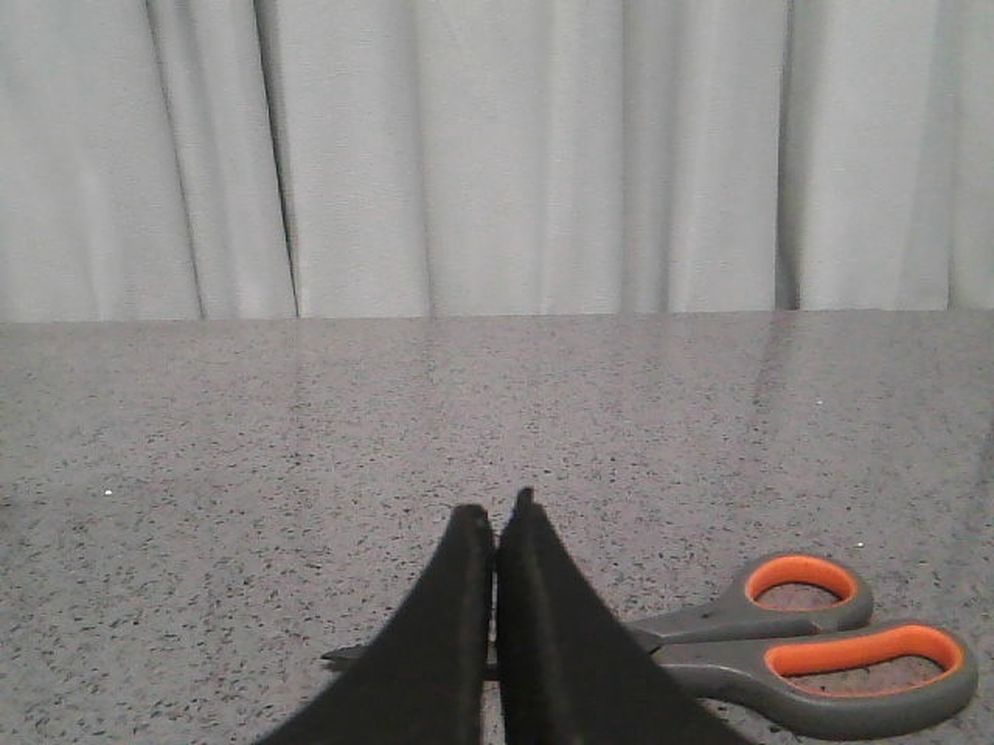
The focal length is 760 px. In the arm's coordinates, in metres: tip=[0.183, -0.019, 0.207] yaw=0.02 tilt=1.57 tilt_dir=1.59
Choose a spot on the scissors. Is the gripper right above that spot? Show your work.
Scissors: pixel (808, 655)
Going straight down, the gripper lands: below the picture
Gap right in the picture ≈ 0.101 m
Gap up in the picture ≈ 0.093 m
Picture right, in the arm's axes = (cos(yaw), sin(yaw)) = (cos(0.02), sin(0.02)) = (1.000, 0.020)
Picture up, in the arm's axes = (-sin(yaw), cos(yaw)) = (-0.020, 1.000)
Move = gap right × picture right + gap up × picture up = 0.101 × (1.000, 0.020) + 0.093 × (-0.020, 1.000) = (0.099, 0.095) m
New position = tip + move = (0.183, -0.019) + (0.099, 0.095) = (0.282, 0.076) m
Length of the move = √(0.099² + 0.095²) = 0.137 m
Lined up (within 0.02 m)? 0.137 ≥ 0.02, so no
